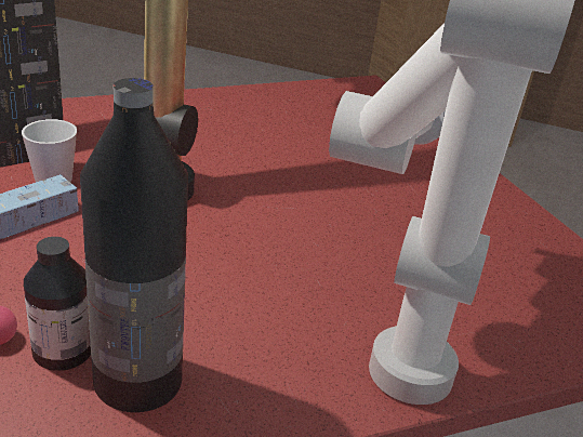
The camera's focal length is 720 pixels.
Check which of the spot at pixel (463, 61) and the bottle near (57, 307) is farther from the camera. bottle near (57, 307)
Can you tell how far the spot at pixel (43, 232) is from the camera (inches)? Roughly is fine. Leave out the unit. 35
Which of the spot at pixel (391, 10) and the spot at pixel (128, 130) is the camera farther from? spot at pixel (391, 10)
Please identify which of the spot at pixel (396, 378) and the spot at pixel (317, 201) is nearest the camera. spot at pixel (396, 378)
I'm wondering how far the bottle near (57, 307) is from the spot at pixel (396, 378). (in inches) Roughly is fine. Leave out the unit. 13
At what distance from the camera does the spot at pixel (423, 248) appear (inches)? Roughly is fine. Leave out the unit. 25
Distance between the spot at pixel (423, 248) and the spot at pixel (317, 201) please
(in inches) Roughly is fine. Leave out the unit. 16
